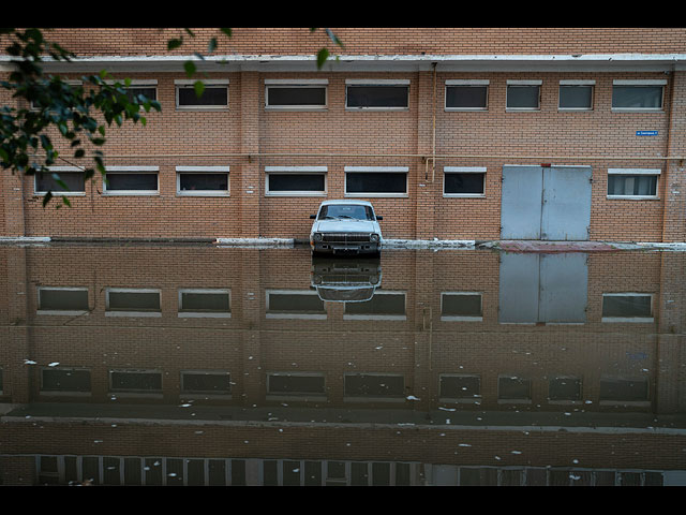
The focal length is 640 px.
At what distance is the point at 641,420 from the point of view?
5.26 meters

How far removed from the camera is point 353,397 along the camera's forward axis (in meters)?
5.76

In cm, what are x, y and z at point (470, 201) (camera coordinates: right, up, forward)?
(399, 177, 2022)

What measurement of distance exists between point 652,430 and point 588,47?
16932 millimetres

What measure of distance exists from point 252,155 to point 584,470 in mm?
16957

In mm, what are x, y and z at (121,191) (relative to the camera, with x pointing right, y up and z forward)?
(-7123, 2121, 20703)

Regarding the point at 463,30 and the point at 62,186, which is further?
the point at 463,30

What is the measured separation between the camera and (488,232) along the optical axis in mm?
20250

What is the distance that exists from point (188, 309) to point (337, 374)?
3.86 m

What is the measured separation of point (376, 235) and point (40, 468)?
11913mm

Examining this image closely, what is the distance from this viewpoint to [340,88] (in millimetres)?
20062

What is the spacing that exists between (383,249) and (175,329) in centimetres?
1133

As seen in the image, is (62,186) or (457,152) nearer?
(62,186)

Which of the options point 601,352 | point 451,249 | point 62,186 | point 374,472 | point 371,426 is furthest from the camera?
point 451,249

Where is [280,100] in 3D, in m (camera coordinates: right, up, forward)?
(-1.99, 4.97, 20.38)

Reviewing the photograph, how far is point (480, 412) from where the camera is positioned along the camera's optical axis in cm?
539

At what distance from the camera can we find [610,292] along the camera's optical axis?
37.6ft

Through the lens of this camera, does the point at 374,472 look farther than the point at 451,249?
No

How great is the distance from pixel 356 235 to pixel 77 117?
40.0ft

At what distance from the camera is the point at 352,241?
15586 mm

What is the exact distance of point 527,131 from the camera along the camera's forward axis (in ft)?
65.5

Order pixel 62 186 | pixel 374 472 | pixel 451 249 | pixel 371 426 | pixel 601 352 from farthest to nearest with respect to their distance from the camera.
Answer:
pixel 451 249, pixel 601 352, pixel 371 426, pixel 374 472, pixel 62 186

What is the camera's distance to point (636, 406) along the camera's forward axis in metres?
5.59
